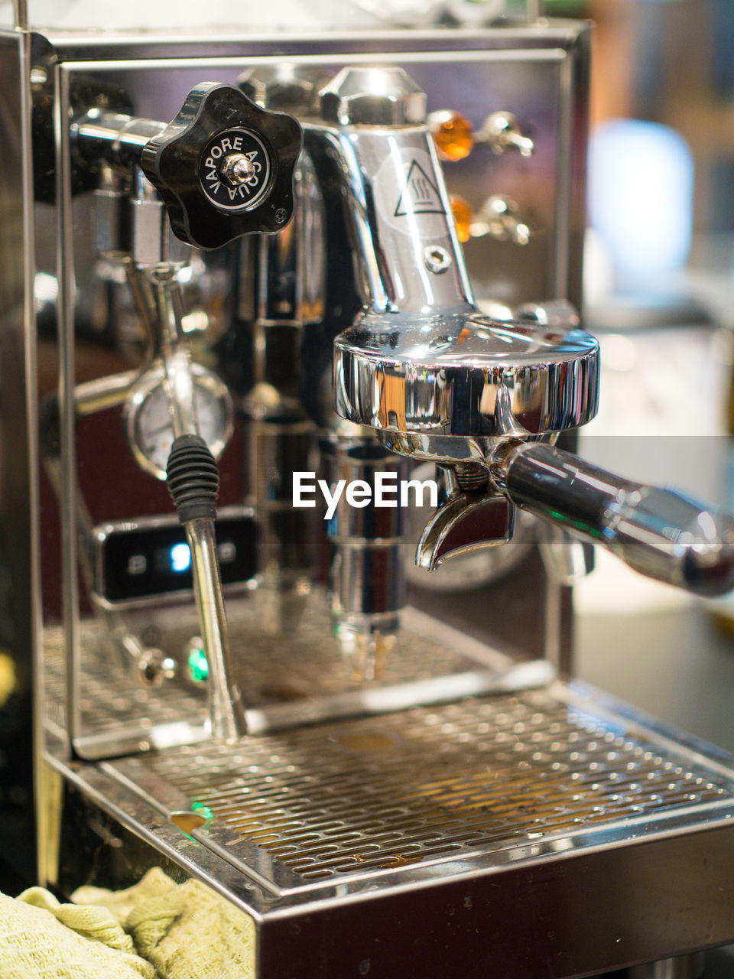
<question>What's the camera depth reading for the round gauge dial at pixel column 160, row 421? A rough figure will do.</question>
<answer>0.76 m</answer>
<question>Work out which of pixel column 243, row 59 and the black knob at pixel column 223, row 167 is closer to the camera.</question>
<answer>the black knob at pixel column 223, row 167</answer>
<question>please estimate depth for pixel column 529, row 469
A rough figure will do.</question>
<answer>0.62 m</answer>
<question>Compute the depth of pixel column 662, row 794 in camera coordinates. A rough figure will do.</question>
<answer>0.74 m</answer>
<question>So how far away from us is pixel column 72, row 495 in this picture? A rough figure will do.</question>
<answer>0.77 m</answer>
